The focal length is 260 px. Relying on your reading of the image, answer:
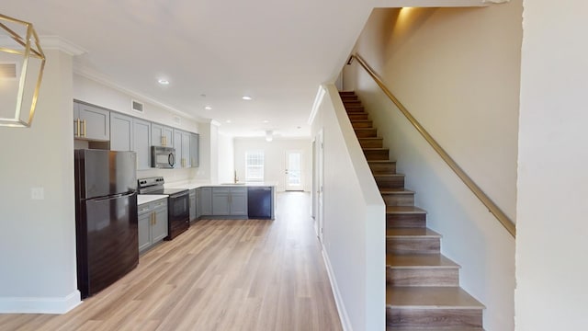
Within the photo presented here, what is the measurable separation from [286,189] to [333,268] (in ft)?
29.2

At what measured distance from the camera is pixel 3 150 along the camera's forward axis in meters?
2.54

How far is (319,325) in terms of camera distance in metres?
2.35

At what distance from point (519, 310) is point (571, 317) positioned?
119 mm

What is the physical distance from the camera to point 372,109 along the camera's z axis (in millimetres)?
4324

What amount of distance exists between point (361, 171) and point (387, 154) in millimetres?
1918

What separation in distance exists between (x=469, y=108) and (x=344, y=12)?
121 centimetres

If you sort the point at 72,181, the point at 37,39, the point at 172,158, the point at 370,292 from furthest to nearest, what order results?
the point at 172,158 → the point at 72,181 → the point at 370,292 → the point at 37,39

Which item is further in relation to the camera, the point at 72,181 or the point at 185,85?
the point at 185,85

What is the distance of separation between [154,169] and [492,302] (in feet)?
17.8

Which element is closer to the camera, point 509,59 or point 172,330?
point 509,59

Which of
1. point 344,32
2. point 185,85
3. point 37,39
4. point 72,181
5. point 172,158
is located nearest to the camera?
point 37,39

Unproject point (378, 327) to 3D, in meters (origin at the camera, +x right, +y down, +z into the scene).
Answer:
(0.51, 0.98, 1.60)

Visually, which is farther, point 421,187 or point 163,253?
point 163,253

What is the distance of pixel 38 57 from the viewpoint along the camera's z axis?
0.85 meters

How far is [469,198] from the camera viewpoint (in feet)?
6.73

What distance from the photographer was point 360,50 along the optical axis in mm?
5035

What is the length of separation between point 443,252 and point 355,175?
1253 millimetres

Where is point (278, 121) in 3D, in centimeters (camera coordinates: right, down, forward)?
(-41, -118, 709)

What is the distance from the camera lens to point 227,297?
9.27 feet

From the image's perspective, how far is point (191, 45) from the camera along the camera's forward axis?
2479mm

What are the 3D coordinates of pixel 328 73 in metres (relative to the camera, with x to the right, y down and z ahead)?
(0.42, -1.13, 3.21)

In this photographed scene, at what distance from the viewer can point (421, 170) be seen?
280cm
